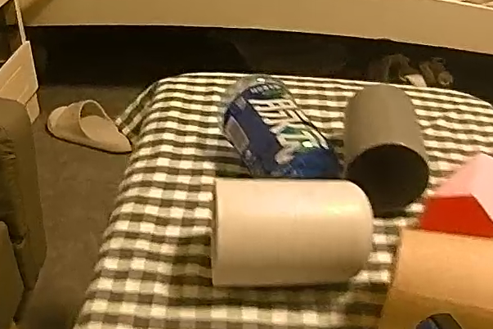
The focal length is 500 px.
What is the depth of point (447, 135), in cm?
47.9
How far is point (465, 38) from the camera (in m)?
1.219
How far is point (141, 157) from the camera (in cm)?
44.9
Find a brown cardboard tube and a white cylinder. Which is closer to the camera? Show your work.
Brown cardboard tube: pixel (484, 283), depth: about 24.8 cm
White cylinder: pixel (280, 232), depth: about 30.4 cm
Compare the depths: 24.8 < 30.4
Answer: brown cardboard tube
